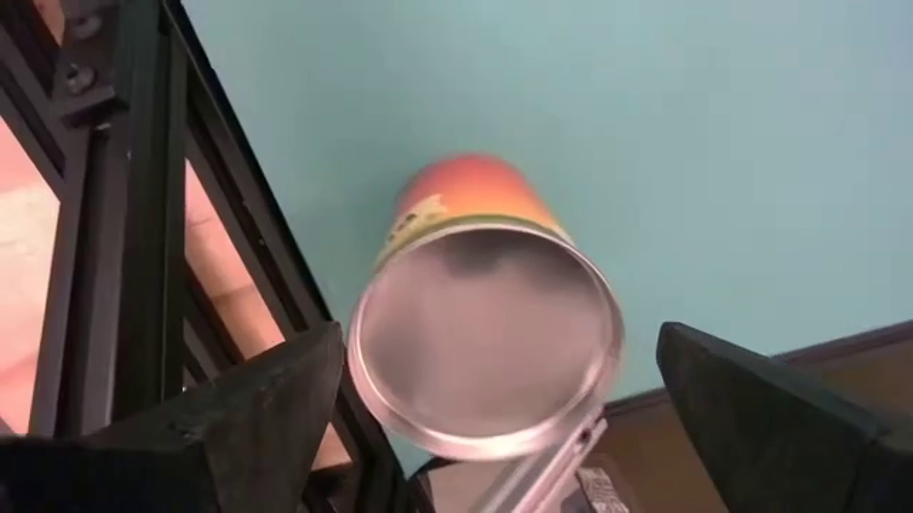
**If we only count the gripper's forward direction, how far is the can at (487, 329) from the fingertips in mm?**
9 mm

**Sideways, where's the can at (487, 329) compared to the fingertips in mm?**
left by 3 mm

